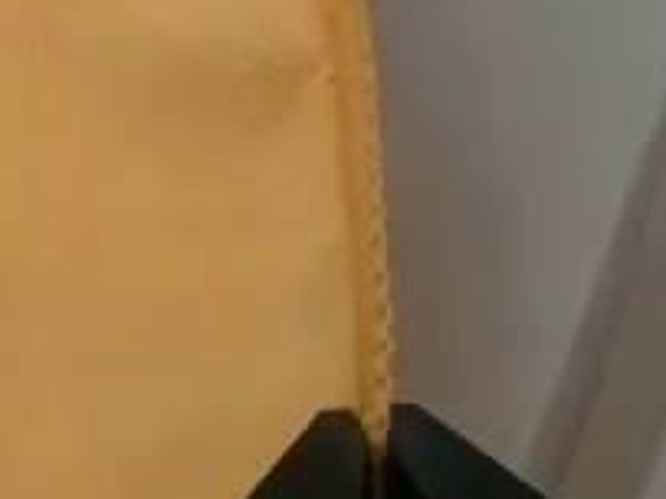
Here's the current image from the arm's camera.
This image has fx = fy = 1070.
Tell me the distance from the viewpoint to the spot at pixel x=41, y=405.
15.9 cm
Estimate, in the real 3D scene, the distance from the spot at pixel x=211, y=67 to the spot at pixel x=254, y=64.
0.6 cm
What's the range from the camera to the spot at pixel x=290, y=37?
15.6 cm
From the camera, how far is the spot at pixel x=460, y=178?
16.0 cm
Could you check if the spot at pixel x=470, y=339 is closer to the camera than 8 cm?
nope
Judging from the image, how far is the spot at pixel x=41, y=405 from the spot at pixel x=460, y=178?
7.2 cm
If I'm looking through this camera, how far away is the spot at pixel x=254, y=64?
15.6 cm
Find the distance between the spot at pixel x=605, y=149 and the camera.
15.8 cm
